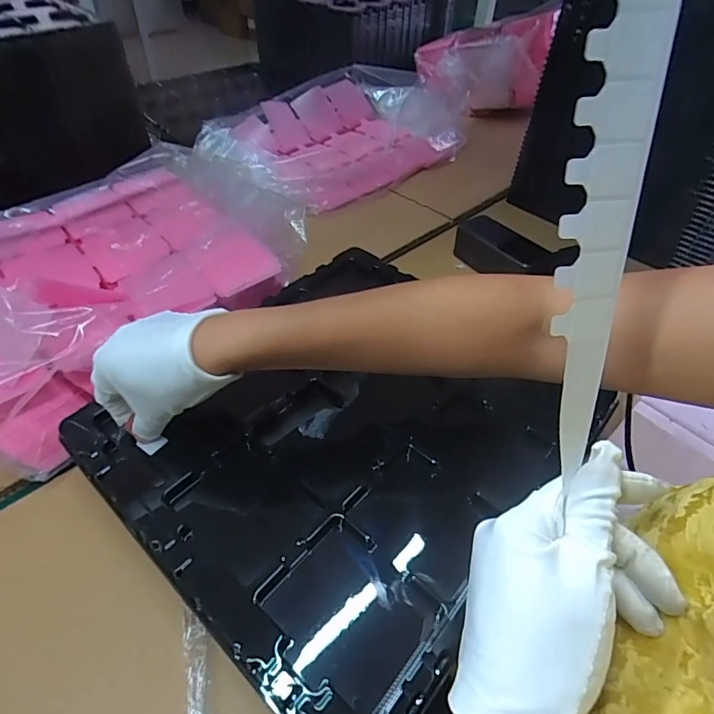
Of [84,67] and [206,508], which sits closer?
[206,508]

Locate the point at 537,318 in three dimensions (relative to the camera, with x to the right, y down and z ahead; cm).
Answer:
(12.3, -2.6, 31.4)

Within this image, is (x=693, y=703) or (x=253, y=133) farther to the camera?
(x=253, y=133)

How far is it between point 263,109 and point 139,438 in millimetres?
701

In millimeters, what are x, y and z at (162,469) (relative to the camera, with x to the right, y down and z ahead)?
(-179, 103, 426)

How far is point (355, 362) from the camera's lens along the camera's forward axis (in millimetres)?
337

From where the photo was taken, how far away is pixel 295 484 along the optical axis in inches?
18.27

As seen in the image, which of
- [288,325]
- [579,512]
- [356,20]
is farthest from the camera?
[356,20]

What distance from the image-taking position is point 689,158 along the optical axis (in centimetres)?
60.5

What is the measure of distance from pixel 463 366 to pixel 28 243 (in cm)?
52.2

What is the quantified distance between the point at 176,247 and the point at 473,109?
0.78m

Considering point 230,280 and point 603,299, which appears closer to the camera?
point 603,299

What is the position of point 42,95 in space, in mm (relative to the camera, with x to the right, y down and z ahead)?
(-447, -370, 655)

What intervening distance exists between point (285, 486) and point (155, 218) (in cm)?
36.7

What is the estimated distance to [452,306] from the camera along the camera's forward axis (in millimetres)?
319

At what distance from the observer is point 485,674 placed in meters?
0.20

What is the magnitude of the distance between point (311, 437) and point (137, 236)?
1.050 feet

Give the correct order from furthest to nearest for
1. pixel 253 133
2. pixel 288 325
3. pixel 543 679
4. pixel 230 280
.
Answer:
pixel 253 133 → pixel 230 280 → pixel 288 325 → pixel 543 679

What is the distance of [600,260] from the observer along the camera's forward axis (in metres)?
0.19

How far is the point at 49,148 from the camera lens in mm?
690

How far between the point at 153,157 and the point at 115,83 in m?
0.17

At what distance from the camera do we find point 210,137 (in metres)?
0.80

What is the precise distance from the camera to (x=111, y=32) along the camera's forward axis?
0.67 metres
